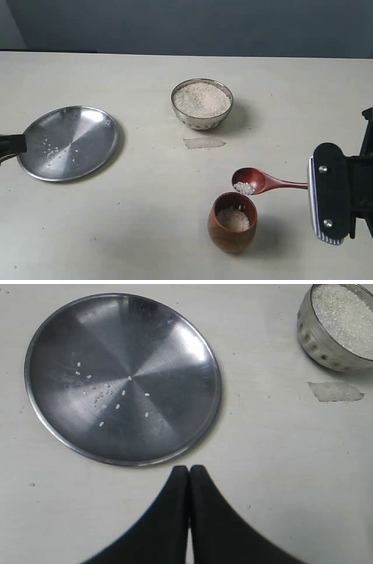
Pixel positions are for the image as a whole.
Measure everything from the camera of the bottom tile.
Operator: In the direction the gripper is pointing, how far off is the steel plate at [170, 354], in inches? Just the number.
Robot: 9.2
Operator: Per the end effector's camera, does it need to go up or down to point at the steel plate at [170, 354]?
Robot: up
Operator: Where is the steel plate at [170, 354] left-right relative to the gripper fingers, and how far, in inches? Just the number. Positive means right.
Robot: -0.8
